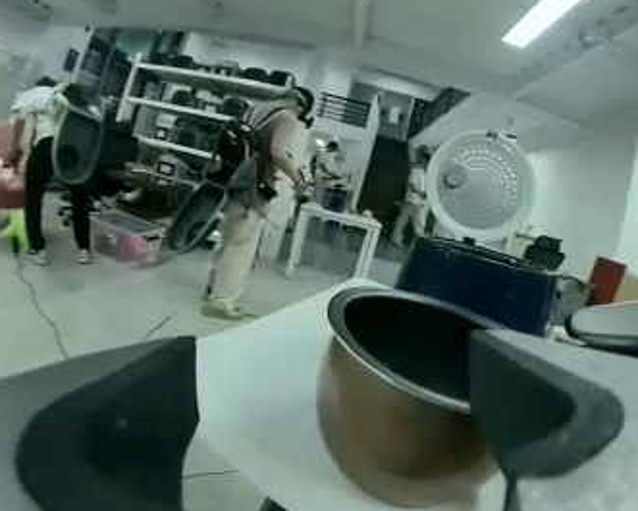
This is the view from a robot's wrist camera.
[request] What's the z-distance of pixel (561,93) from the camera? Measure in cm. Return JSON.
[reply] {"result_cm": 240}
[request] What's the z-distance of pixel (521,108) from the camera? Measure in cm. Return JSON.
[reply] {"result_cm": 295}
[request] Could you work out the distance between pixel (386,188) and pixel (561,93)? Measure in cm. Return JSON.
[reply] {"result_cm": 312}
